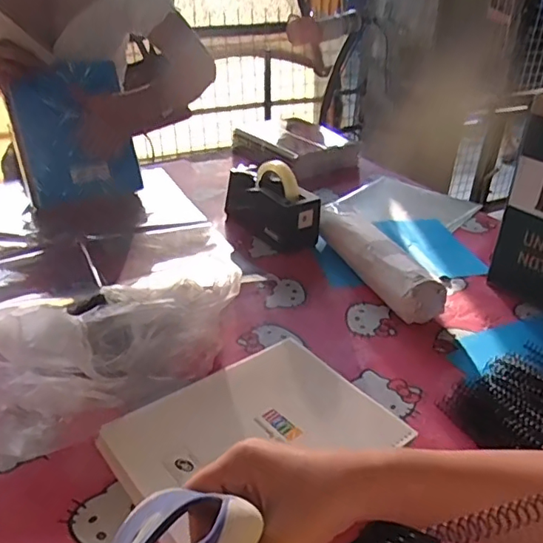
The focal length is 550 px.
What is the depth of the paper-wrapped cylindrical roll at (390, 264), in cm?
86.4
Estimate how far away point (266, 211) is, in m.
0.927
